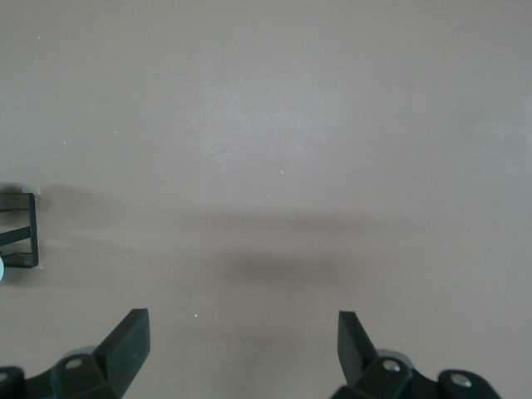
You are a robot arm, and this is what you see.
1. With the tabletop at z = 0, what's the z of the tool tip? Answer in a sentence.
The tips are 38.8 cm up.
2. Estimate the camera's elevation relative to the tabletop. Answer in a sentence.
The camera is at 54.3 cm.
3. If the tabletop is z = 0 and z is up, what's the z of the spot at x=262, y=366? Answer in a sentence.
Its height is 0.0 cm.
